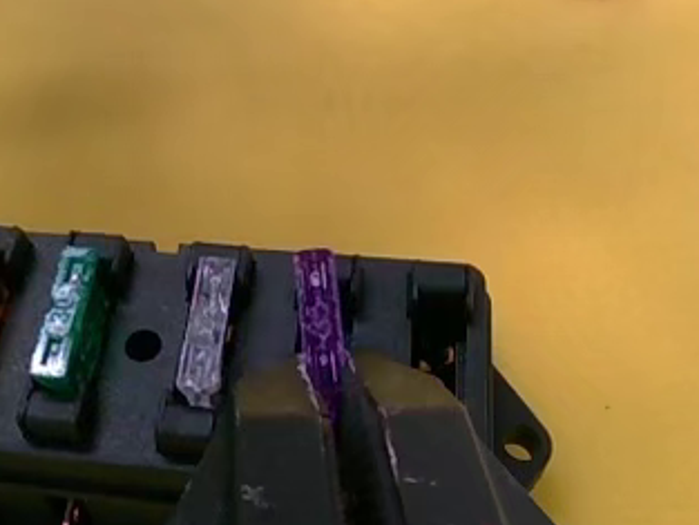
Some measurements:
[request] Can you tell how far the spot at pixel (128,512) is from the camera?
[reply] Approximately 0.113 metres.
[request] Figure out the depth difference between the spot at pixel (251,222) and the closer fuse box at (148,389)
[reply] Approximately 0.043 metres.
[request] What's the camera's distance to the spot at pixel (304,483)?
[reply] Approximately 0.068 metres.
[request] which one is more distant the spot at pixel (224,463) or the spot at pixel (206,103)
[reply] The spot at pixel (206,103).
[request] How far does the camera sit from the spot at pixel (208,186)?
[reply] Approximately 0.158 metres.
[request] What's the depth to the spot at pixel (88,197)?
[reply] Approximately 0.155 metres.
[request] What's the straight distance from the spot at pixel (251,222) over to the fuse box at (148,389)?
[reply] Approximately 0.049 metres.
